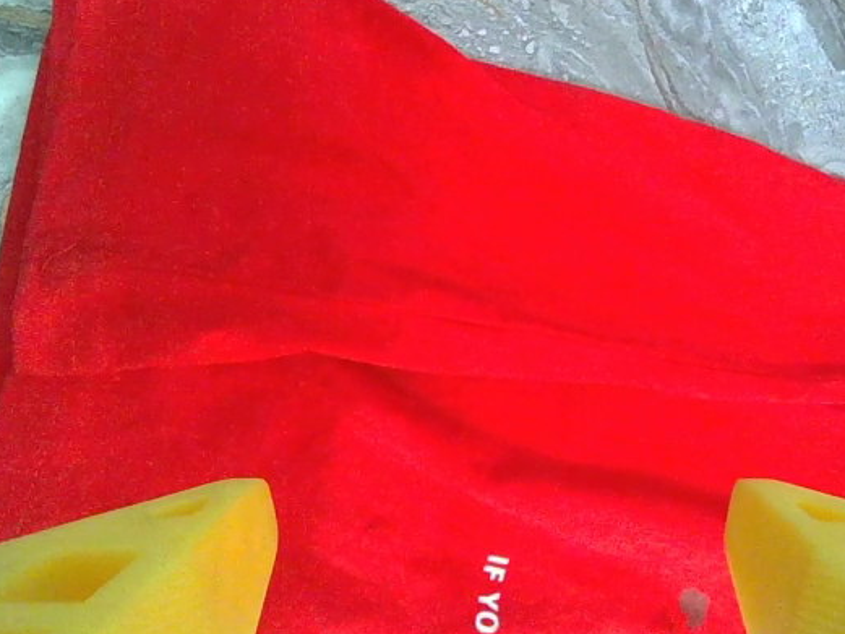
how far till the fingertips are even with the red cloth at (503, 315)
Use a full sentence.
The remaining forward travel before the fingers are even with the red cloth at (503, 315) is 5.2 inches.

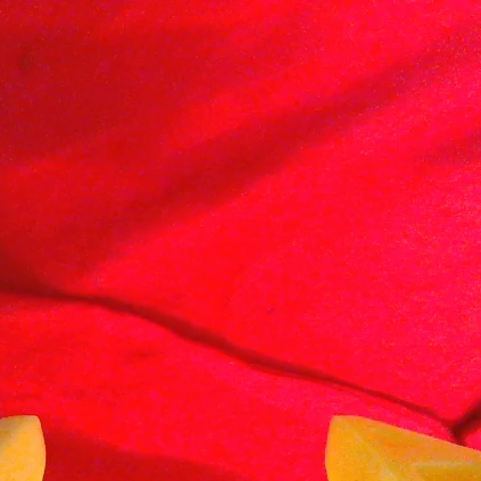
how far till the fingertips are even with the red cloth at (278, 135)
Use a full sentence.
The remaining forward travel before the fingers are even with the red cloth at (278, 135) is 3.0 inches.

